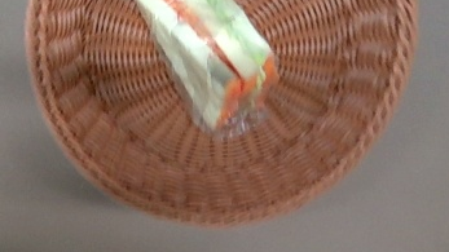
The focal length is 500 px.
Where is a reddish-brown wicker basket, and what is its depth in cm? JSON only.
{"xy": [334, 63], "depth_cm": 42.0}
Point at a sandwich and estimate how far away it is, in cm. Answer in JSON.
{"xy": [198, 51], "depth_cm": 32.0}
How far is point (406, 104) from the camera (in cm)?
44.8
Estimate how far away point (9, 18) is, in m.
0.419
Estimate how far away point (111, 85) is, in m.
0.430
